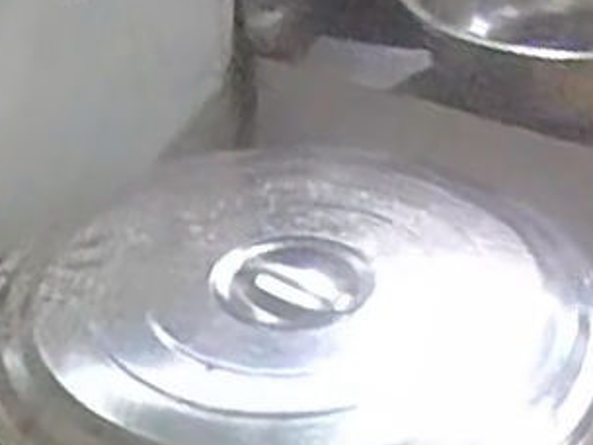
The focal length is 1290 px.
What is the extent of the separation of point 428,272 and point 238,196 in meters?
0.206

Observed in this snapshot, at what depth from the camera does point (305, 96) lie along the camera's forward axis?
5.131 ft

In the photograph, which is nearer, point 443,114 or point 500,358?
point 500,358

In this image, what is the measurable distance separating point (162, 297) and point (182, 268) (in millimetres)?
54

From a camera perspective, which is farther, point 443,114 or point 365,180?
point 443,114

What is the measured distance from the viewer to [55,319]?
1114 millimetres

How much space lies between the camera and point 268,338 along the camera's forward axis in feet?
3.521

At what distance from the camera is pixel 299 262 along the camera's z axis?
3.703 ft

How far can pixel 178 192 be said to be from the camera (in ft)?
3.951

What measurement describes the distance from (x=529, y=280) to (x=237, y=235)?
0.273 metres

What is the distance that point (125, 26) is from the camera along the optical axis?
4.015 ft

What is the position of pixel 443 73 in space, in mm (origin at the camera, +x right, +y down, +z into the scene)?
(176, -179, 1532)

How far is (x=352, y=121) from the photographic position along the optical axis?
1.562 metres

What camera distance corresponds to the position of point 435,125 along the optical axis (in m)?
1.458

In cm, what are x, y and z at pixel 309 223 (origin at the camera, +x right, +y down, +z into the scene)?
(1.2, 0.1, 118.4)

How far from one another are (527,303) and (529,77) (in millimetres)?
337

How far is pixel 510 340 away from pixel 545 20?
1.749 ft

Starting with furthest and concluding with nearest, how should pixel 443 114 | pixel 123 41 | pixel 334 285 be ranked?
pixel 443 114, pixel 123 41, pixel 334 285

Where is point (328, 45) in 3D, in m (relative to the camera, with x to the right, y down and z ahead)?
(0.039, -0.215, 1.568)

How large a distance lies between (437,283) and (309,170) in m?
0.185

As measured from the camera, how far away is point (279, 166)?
1265mm

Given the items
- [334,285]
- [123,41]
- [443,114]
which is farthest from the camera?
[443,114]
